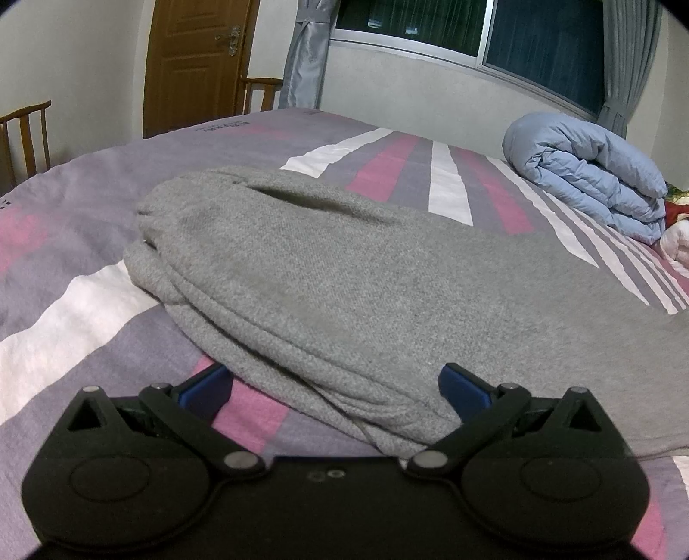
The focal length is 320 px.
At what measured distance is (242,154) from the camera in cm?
42.0

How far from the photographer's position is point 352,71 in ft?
4.571

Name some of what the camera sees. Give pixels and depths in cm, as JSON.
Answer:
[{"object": "door", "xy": [194, 65], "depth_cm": 143.3}, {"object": "striped bed cover", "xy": [86, 301], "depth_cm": 14.1}, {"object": "folded light-blue quilt", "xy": [590, 172], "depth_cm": 63.4}]

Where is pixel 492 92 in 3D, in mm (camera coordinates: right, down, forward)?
(801, -1017, 1293)

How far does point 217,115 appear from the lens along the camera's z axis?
1585 millimetres

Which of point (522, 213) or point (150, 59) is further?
point (150, 59)

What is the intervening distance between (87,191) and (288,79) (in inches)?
56.84

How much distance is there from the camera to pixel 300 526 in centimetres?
4.2

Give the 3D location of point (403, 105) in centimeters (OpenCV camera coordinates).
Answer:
(33.8, -94.0, 143.6)

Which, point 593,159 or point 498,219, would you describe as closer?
point 498,219

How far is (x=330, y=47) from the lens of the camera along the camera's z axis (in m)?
1.340

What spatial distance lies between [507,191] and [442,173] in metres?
0.140

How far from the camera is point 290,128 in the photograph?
673 mm

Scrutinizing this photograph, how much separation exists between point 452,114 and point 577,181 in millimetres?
967

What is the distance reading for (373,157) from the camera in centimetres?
52.9

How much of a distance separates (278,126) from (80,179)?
50.1 centimetres

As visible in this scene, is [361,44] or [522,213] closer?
[522,213]

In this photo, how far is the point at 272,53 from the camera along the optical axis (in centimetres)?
136.6
